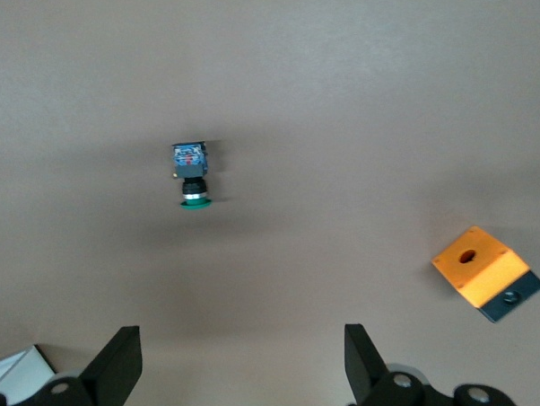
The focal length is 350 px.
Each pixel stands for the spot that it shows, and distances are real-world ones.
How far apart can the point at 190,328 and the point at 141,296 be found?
84 mm

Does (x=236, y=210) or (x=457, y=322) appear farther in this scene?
(x=457, y=322)

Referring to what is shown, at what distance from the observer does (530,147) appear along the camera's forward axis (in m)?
0.410

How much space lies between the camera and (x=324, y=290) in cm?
47.5

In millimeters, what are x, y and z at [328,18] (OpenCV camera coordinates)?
(63, -199, 373)

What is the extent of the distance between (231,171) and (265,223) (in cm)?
7.9

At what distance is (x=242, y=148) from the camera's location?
16.52 inches

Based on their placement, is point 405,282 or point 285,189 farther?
point 405,282

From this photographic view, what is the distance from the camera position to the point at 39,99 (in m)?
0.407

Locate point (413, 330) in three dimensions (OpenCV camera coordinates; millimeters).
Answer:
(204, 181, 491)

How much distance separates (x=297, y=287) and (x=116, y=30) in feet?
1.258

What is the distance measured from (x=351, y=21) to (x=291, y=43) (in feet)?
0.223

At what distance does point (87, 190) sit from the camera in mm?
440

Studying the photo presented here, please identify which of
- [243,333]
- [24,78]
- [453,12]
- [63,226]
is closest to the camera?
[453,12]

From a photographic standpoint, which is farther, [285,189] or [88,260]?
[88,260]

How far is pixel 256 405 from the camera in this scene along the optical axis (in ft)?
1.772

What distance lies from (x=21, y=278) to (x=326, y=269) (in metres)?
0.429

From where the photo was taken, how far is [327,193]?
43.3 centimetres

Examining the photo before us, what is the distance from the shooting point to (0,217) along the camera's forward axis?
454mm

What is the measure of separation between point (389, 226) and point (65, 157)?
1.369 feet

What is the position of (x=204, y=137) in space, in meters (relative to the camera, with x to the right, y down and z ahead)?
(-0.079, -0.078, 0.417)

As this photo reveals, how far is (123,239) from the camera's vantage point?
0.459 meters

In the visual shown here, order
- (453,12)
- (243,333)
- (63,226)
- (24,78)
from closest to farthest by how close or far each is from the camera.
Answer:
(453,12), (24,78), (63,226), (243,333)
